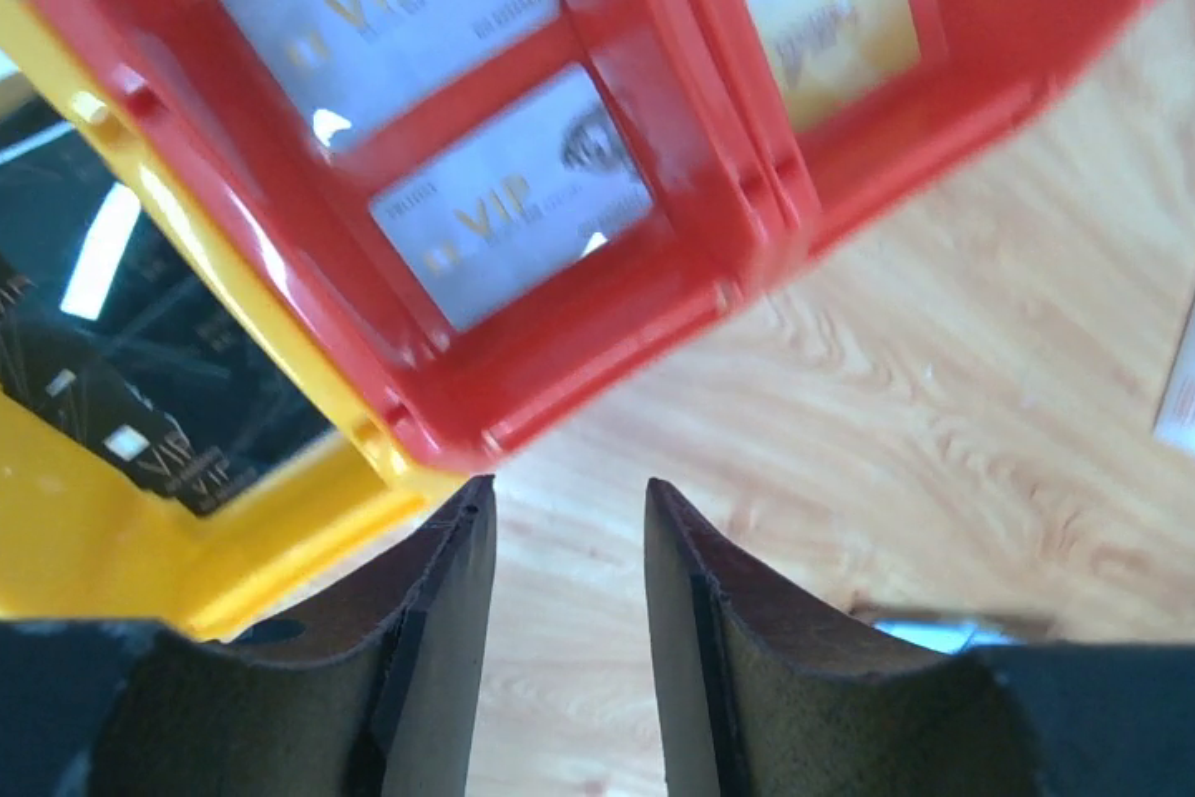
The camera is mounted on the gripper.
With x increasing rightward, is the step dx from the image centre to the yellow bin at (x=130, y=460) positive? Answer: no
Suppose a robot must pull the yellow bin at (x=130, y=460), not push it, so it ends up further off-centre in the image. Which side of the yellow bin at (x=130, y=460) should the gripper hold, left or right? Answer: left
